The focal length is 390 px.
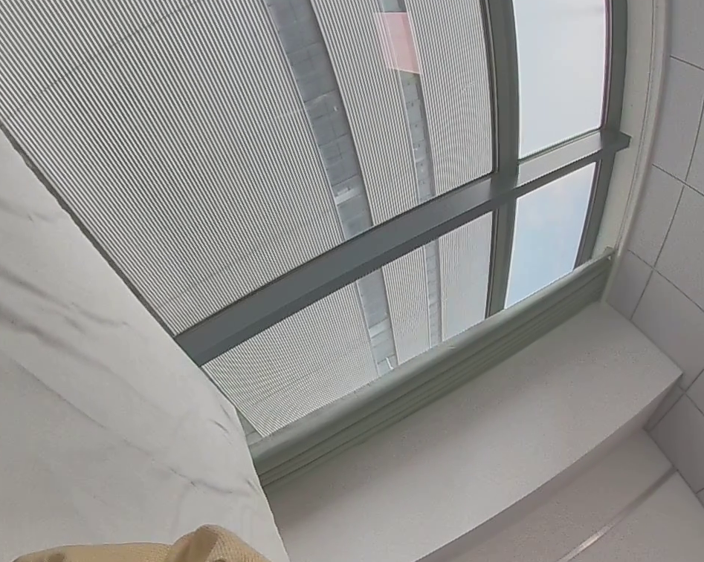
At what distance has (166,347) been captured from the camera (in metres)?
1.120

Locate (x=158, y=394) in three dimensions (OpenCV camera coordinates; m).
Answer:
(-0.464, 0.260, 0.823)

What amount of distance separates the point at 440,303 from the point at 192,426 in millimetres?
1479

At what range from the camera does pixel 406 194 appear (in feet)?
5.662

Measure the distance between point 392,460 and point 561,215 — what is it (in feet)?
5.897

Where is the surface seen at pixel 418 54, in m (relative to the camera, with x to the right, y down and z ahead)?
(0.265, -0.830, 1.396)

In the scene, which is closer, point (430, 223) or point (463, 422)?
point (430, 223)

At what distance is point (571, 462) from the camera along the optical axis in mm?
1968

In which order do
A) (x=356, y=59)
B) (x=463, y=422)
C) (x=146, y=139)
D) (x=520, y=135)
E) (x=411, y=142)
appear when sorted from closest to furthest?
1. (x=146, y=139)
2. (x=356, y=59)
3. (x=411, y=142)
4. (x=520, y=135)
5. (x=463, y=422)

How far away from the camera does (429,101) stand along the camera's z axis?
153.0 cm

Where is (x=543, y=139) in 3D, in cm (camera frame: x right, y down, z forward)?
(99.1, -75.5, 197.9)

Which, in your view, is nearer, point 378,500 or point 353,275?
point 353,275

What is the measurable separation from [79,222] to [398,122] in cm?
118.2

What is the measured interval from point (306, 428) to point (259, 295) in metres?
0.785

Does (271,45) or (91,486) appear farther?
(271,45)

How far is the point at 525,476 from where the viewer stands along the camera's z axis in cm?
194.6

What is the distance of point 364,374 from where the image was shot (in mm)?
2056

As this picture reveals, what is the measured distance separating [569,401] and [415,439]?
3.319ft

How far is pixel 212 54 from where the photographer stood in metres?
1.052

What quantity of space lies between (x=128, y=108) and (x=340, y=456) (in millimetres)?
2038

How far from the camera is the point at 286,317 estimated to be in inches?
61.02

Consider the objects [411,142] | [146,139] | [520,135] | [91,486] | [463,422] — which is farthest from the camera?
[463,422]

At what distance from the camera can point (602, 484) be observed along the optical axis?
2.423m
